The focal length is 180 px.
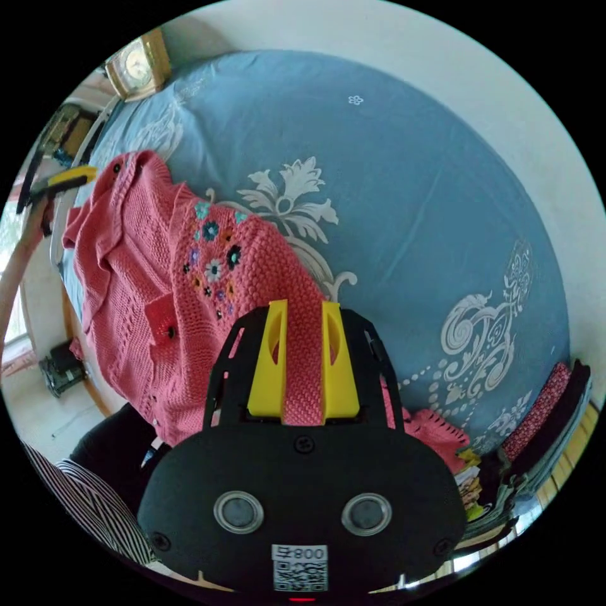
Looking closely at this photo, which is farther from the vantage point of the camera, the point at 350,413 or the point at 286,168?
the point at 286,168

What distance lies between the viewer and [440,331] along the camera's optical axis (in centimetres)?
18.7

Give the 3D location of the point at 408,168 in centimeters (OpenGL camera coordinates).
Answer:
(12.1, 16.4, -14.7)

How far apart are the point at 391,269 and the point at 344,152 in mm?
148

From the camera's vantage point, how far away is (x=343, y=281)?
19.0 centimetres

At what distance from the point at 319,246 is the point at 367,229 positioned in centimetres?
5.7

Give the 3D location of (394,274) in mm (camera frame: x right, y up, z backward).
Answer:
(98, 37, -180)

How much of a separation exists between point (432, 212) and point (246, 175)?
0.748 ft

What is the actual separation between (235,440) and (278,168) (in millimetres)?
239

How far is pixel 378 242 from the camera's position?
17.5 cm

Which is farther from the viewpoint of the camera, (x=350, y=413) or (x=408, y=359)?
(x=408, y=359)

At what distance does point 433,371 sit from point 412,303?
10.9 centimetres

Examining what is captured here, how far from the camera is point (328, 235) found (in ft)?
0.59

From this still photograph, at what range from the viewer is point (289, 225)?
0.599ft

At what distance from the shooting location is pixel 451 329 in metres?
0.18

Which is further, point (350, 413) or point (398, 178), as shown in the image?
point (398, 178)

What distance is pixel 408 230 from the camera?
0.545 feet

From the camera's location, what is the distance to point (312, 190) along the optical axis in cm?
17.0

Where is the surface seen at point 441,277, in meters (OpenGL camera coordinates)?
(0.162, 0.037, -0.172)

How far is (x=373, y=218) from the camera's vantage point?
0.555 feet

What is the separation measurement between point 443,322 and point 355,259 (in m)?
0.14
